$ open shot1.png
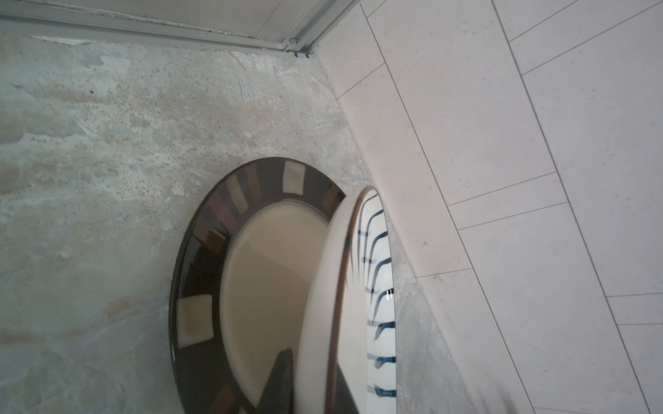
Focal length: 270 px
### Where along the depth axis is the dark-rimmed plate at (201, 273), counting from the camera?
5.8 inches

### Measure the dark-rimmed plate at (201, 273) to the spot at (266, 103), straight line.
7.2 inches

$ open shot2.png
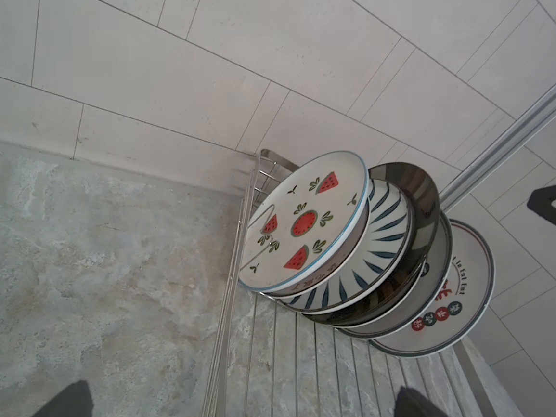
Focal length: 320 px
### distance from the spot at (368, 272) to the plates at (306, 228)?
3.3 inches

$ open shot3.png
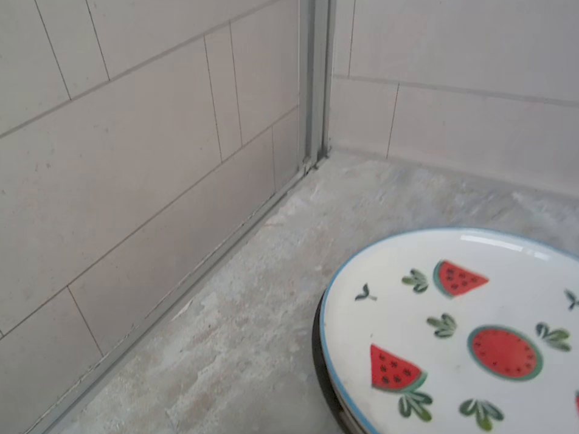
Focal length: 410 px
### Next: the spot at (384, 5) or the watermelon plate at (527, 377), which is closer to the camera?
the watermelon plate at (527, 377)

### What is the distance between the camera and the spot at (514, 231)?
16.4 inches

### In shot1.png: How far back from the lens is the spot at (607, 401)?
15.8 inches

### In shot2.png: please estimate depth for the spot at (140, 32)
15.1 inches

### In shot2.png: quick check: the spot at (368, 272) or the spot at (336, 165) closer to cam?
the spot at (368, 272)

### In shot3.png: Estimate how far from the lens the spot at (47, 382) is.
12.0 inches

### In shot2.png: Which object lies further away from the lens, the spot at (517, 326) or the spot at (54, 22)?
the spot at (517, 326)

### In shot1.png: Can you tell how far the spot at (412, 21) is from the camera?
14.0 inches

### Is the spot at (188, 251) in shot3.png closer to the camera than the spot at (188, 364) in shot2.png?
no

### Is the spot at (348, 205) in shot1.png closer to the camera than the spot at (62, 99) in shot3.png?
yes

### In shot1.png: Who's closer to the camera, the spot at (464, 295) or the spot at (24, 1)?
the spot at (24, 1)

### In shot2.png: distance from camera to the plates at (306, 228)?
15.8 inches

